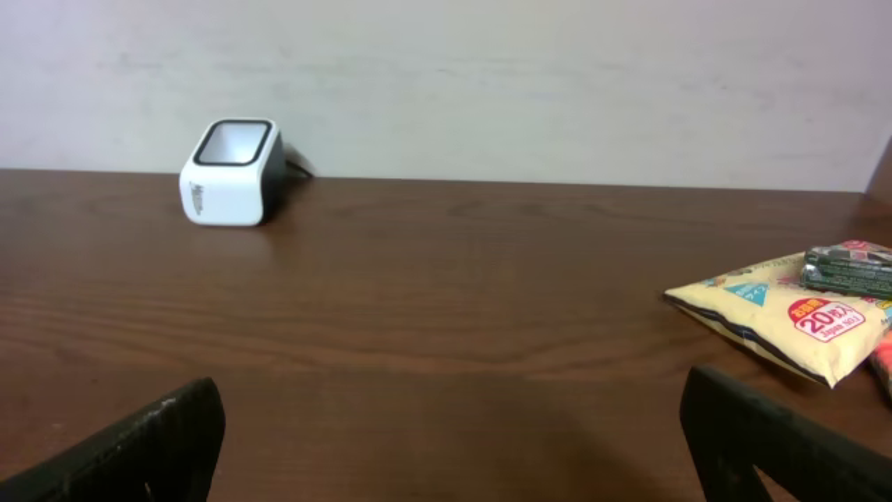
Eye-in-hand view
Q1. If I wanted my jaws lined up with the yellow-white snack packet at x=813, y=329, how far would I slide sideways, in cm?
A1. right: 24.3

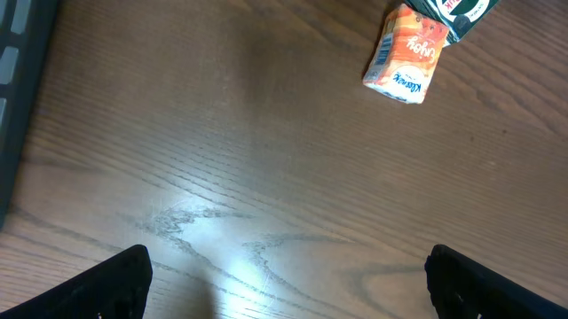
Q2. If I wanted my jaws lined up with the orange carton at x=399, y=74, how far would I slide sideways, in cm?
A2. right: 10.0

